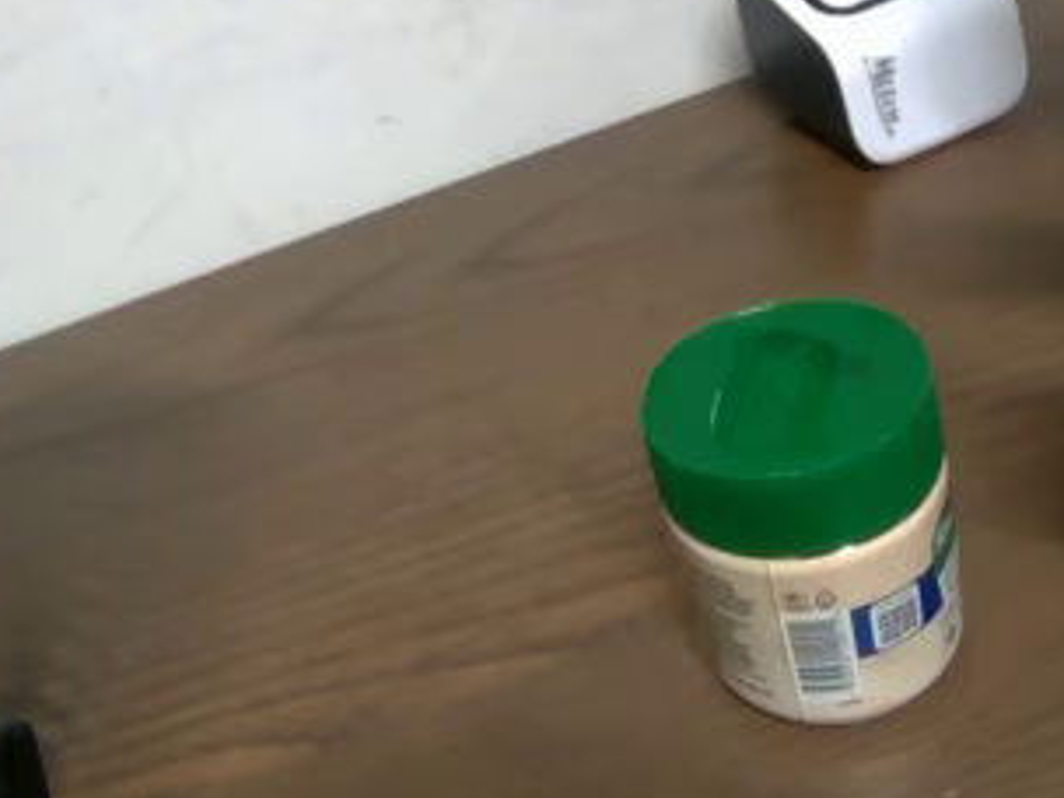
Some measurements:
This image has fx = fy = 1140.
Operator: Say right or left: which way should the jar seen at <792, 421> move to be centred horizontally in this photo?
Robot: left
Operator: is the jar seen at <792, 421> more than 1 inch across
(yes/no)
Robot: yes
